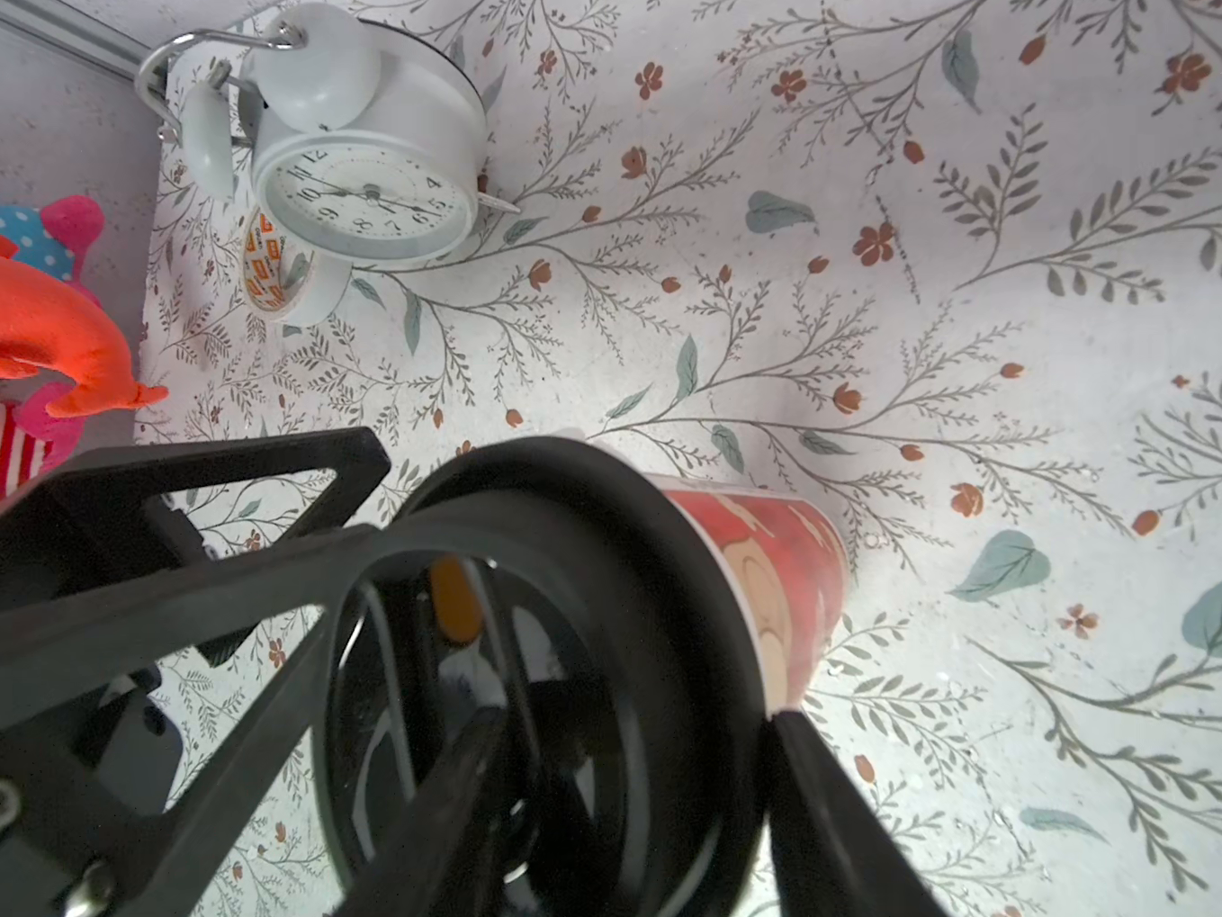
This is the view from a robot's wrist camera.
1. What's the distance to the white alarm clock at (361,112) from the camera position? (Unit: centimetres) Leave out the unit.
25
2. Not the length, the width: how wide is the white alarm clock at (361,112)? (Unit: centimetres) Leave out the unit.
13
